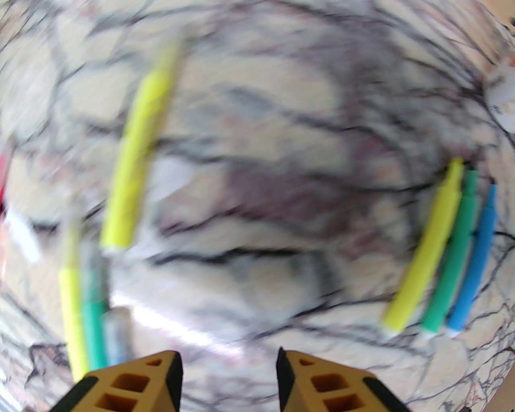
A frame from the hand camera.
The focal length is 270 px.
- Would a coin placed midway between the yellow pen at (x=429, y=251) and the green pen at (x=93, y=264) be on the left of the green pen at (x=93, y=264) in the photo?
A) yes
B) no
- B
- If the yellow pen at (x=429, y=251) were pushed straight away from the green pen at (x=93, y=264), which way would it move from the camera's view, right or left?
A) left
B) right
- B
